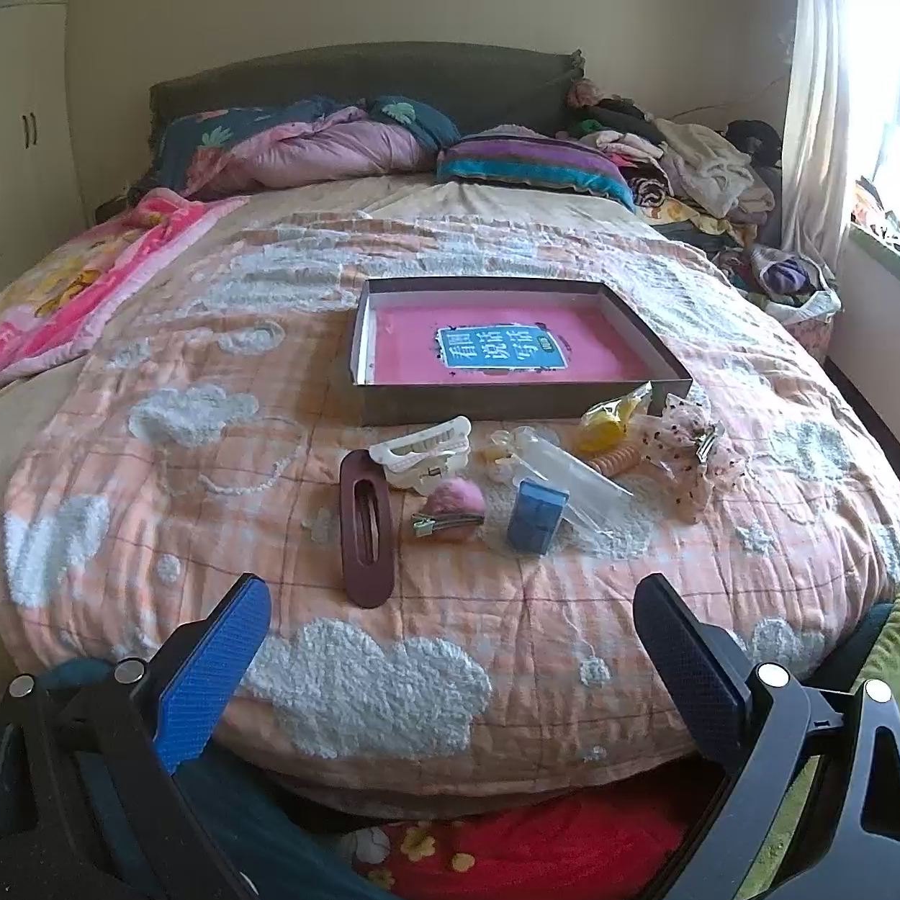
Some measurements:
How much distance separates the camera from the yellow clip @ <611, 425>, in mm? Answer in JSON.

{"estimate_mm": 329}

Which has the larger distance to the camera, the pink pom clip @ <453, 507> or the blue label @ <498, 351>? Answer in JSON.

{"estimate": "blue label"}

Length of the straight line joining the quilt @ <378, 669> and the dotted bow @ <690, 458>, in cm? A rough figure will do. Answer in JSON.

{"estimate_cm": 27}

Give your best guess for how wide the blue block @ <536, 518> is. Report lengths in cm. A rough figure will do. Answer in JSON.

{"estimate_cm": 3}

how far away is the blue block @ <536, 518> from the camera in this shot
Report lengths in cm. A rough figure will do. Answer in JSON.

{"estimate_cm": 27}

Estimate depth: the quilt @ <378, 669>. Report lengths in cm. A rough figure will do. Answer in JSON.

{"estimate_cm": 23}

